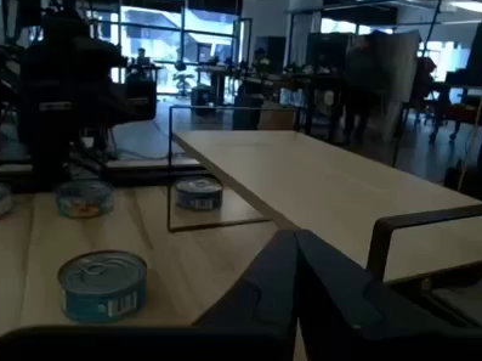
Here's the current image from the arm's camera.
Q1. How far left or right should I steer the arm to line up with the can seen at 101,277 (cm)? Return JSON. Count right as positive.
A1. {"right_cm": -16.2}

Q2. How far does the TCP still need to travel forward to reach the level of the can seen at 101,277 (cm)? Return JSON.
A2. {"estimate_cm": 23.0}

